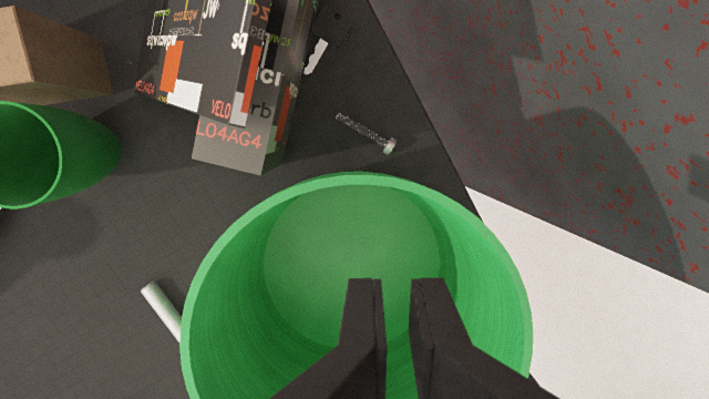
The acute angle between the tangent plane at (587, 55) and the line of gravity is 0 deg.
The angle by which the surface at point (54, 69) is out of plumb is 0 deg.
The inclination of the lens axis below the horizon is 81 deg.
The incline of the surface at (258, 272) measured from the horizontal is 82 deg.
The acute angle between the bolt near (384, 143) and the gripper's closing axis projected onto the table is 31 deg.
